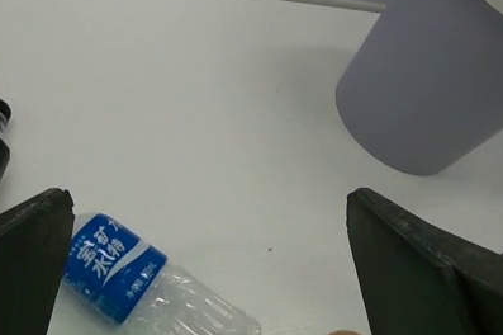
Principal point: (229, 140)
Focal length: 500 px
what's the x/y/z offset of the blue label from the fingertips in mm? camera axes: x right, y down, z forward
(-81, 78, 218)
